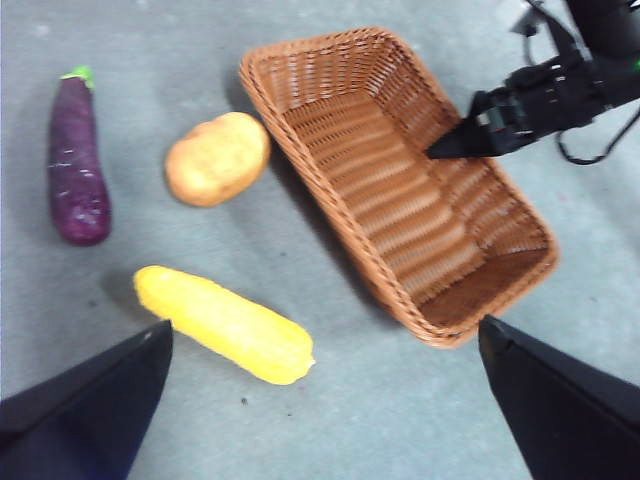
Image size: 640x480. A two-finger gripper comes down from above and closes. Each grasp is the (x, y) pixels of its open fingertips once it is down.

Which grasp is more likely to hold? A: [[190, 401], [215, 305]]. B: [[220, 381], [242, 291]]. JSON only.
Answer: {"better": "B", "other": "finger_hits_object"}

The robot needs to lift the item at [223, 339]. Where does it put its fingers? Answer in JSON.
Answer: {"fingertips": [[198, 365], [241, 293]]}

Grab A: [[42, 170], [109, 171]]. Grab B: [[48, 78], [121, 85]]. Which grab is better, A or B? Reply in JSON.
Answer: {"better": "A", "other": "off_balance"}

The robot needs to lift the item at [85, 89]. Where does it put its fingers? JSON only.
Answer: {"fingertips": [[35, 152], [113, 150]]}

